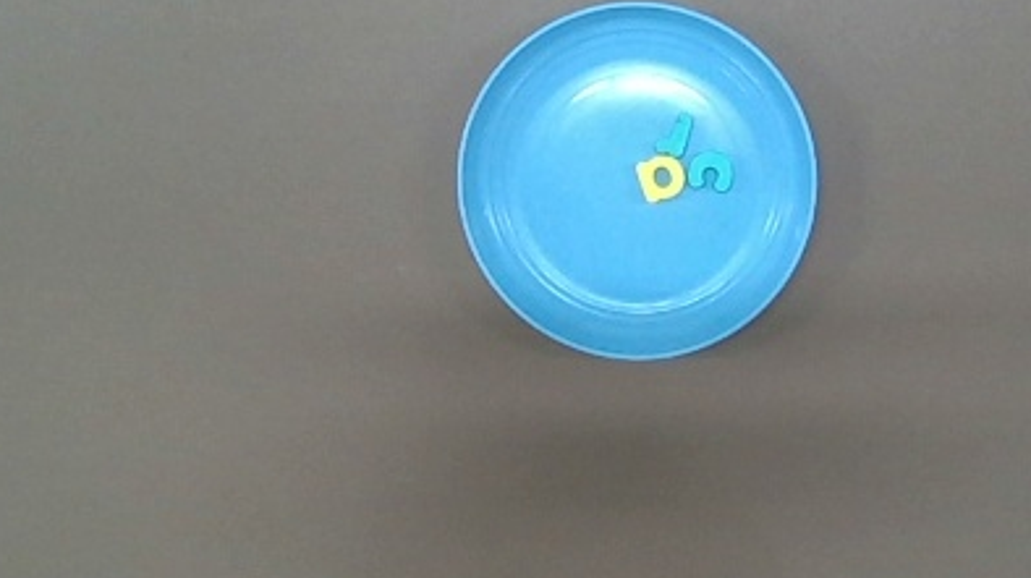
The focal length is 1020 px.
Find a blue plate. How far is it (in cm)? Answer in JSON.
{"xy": [634, 160], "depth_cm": 57.1}
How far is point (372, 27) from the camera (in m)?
0.573
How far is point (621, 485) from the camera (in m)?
0.602
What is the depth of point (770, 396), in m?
0.591
